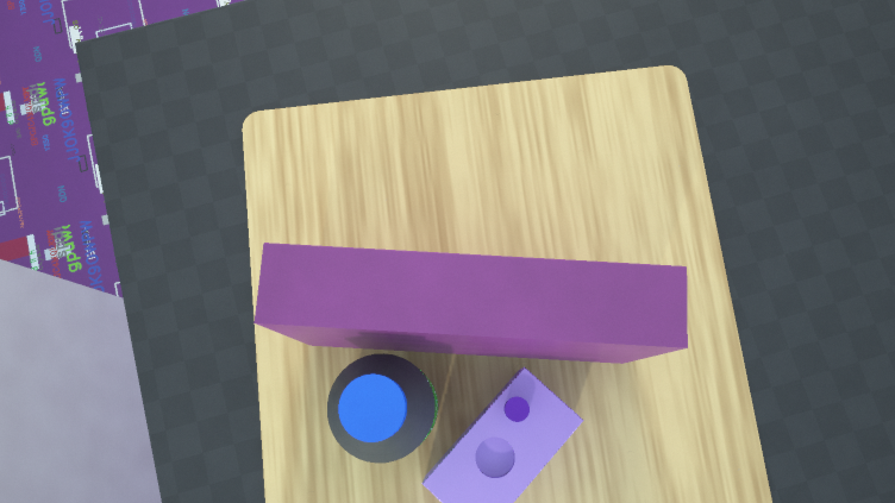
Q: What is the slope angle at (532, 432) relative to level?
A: 0 degrees
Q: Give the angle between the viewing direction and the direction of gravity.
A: 13 degrees
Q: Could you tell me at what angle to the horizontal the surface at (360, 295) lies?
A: 0 degrees
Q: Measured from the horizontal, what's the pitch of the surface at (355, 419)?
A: 0 degrees
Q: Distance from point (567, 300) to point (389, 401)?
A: 4 inches
